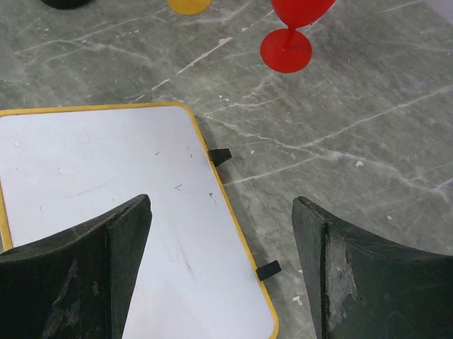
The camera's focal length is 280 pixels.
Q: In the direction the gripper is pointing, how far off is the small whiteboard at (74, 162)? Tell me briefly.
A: Around 3.6 in to go.
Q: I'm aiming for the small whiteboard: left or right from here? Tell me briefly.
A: Easy: left.
